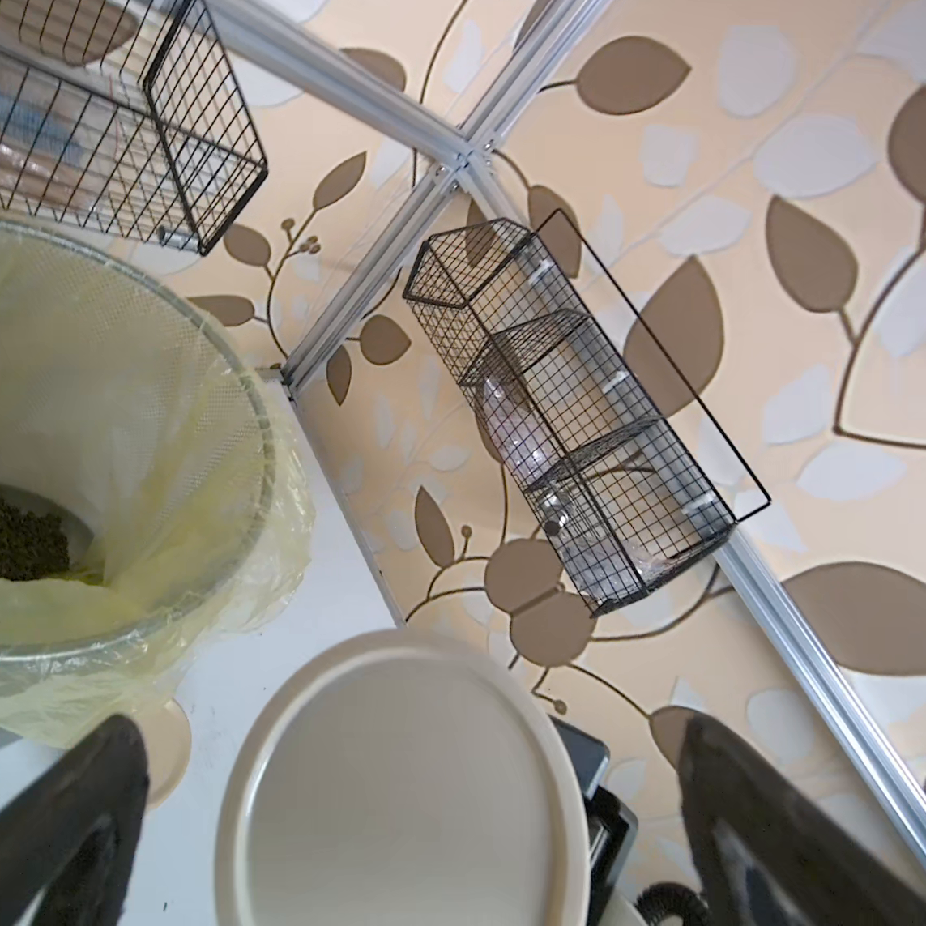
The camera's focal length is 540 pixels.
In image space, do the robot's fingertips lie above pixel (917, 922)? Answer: Yes.
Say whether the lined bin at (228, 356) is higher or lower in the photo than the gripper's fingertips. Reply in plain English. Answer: The lined bin at (228, 356) is higher in the photo.
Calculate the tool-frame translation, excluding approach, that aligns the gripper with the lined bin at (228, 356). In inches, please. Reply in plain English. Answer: Go 5.3 inches to the left and 1.6 inches down.
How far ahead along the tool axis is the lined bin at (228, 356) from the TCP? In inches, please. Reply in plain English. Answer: Around 12.5 inches to go.
